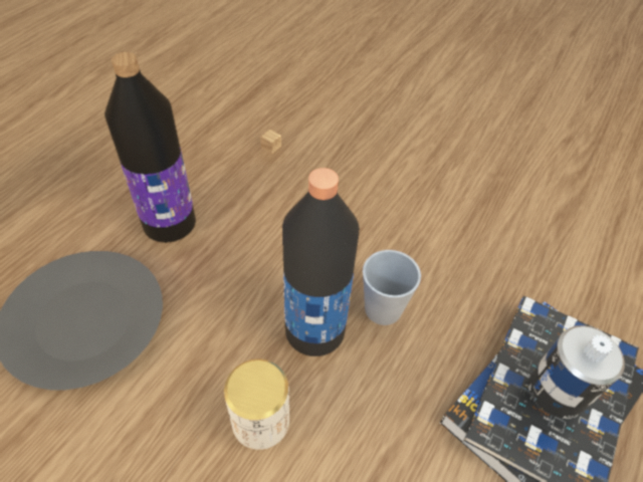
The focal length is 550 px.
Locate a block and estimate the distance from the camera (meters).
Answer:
(270, 141), 1.015 meters

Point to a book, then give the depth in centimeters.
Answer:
(532,429), 67.7 centimeters

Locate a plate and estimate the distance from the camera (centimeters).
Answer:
(78,319), 79.4 centimeters

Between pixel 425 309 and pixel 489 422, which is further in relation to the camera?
pixel 425 309

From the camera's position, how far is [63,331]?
78.1 centimetres

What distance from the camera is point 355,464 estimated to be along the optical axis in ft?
2.250

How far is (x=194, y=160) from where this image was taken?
3.332 ft

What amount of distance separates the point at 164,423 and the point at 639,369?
643 millimetres

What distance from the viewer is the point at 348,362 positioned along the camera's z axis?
30.42 inches

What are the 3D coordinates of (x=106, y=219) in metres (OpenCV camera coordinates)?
(-0.360, -0.036, 0.919)

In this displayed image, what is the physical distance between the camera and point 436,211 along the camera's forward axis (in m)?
0.958

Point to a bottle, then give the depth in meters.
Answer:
[149, 153], 0.743 meters

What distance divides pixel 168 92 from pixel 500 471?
92.5 cm

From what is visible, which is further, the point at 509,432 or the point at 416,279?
the point at 416,279

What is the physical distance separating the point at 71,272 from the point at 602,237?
868mm

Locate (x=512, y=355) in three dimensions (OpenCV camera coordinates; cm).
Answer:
(25.8, 15.5, 73.8)

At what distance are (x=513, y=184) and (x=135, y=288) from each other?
68.3 cm

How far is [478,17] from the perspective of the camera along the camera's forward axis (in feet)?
4.505

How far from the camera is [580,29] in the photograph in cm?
135.5

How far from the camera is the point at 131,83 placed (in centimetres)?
68.8

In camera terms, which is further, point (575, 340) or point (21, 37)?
point (21, 37)
